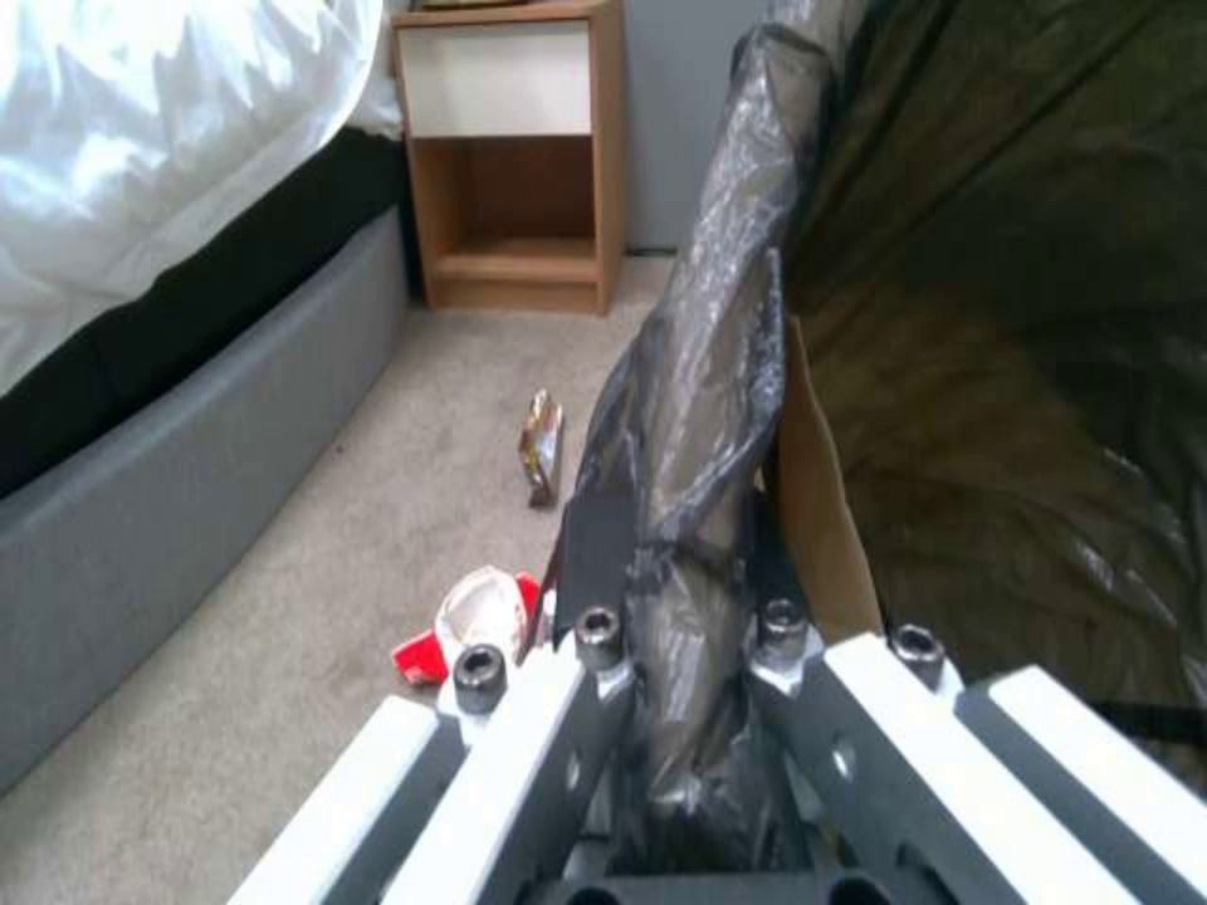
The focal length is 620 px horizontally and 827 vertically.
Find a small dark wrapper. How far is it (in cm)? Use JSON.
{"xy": [542, 425], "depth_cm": 96.7}
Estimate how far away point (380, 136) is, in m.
1.100
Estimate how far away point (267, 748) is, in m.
0.601
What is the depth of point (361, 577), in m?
0.770
